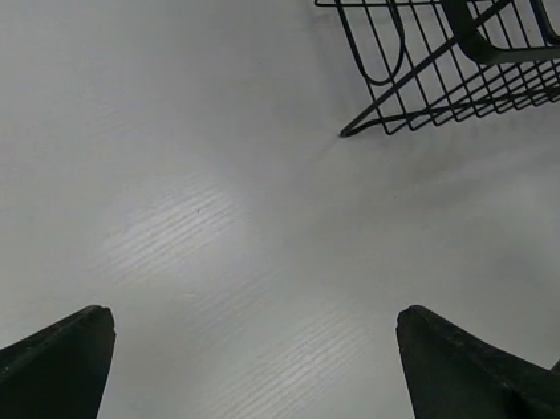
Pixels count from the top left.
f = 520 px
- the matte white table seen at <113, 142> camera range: 0.339 metres
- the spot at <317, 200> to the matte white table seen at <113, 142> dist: 0.151 metres
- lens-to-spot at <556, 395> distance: 0.077 metres
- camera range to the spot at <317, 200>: 0.394 metres
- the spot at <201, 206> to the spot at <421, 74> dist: 0.245 metres
